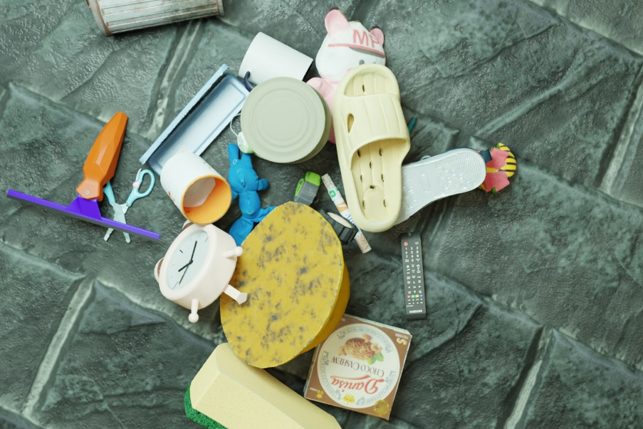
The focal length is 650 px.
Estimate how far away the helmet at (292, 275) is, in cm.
101.8
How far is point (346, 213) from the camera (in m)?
1.082
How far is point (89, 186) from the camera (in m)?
1.019
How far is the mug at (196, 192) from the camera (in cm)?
102.1
